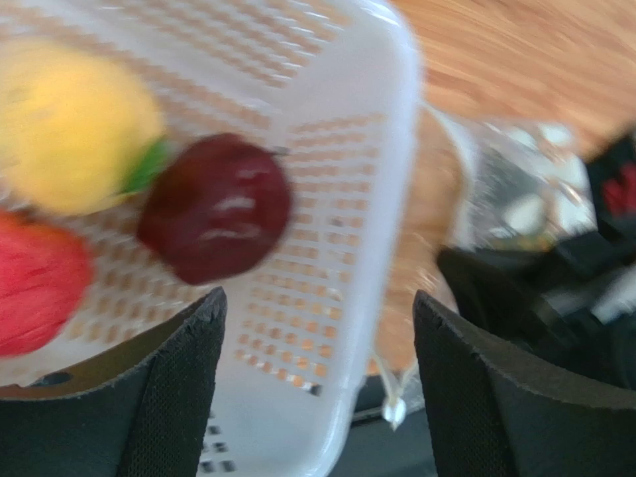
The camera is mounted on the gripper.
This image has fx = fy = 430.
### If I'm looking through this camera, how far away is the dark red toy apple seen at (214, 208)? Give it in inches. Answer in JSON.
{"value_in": 8.7}

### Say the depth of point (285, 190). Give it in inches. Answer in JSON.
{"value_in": 9.4}

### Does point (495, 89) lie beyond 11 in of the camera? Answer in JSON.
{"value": true}

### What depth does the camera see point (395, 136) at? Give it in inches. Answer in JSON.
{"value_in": 9.3}

